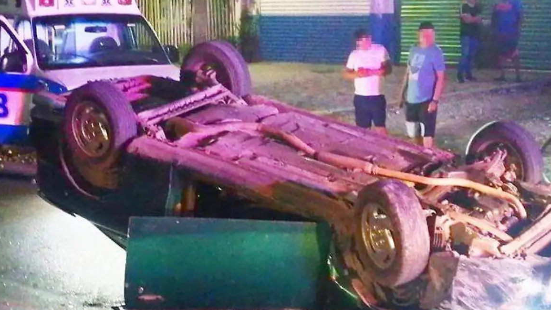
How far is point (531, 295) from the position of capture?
5860mm

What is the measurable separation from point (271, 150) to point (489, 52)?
14.5 m

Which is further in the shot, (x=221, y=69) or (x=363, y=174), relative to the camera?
(x=221, y=69)

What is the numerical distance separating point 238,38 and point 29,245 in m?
16.8

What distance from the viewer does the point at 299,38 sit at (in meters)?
24.6

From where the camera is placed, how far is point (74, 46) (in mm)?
11698

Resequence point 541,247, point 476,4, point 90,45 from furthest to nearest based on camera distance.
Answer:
point 476,4, point 90,45, point 541,247

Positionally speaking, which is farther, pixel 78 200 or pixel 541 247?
pixel 78 200

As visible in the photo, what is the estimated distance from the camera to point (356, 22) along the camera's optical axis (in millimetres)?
23431

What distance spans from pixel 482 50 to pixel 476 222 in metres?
15.5

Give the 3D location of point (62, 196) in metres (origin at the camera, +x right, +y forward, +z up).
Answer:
(-1.72, 8.59, -0.34)

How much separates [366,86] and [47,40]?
348 centimetres

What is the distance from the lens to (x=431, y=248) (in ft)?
19.6

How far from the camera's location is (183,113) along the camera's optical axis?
26.2ft

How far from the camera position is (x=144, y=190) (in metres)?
7.44

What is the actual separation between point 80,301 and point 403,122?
8561 mm

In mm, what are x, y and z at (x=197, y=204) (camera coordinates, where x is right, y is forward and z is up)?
(-516, 7041, -326)

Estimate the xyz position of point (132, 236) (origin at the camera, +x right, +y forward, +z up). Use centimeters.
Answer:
(-86, 643, -49)

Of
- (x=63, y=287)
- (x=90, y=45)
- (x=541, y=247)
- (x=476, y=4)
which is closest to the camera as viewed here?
(x=541, y=247)

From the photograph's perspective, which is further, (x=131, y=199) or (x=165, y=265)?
(x=131, y=199)

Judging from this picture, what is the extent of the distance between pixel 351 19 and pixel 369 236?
17916 millimetres

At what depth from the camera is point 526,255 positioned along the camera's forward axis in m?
5.98

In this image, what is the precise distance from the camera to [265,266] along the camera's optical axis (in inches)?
251
